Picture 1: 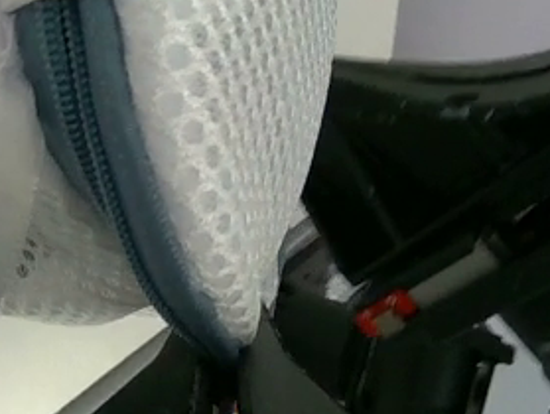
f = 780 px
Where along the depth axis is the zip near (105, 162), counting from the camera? 9 centimetres.
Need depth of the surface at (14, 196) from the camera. 10 centimetres.
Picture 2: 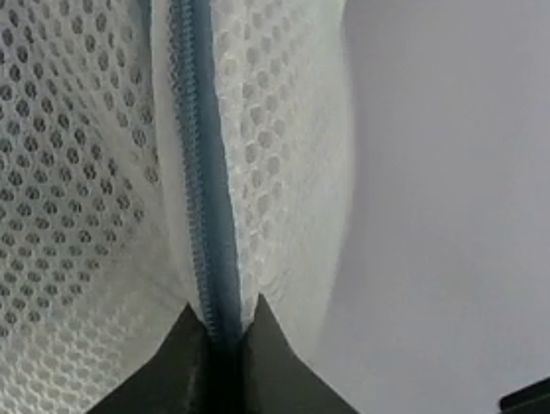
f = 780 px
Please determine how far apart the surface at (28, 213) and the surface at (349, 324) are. 64 centimetres.
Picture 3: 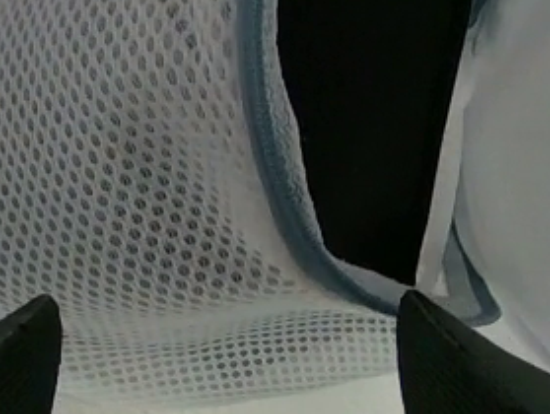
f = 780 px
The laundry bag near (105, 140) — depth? 15 centimetres.
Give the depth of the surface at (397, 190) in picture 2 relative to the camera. 72 centimetres.
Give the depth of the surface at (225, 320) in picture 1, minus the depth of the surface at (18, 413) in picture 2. -5 centimetres.
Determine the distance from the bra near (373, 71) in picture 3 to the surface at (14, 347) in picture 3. 13 centimetres.
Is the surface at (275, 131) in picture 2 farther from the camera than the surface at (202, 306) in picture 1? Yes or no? Yes.
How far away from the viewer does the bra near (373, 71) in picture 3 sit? 21 centimetres.
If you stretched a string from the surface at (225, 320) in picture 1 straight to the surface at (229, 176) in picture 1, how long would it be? 2 centimetres.
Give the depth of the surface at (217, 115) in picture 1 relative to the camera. 10 centimetres.
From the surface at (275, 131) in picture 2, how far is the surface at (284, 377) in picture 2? 6 centimetres.
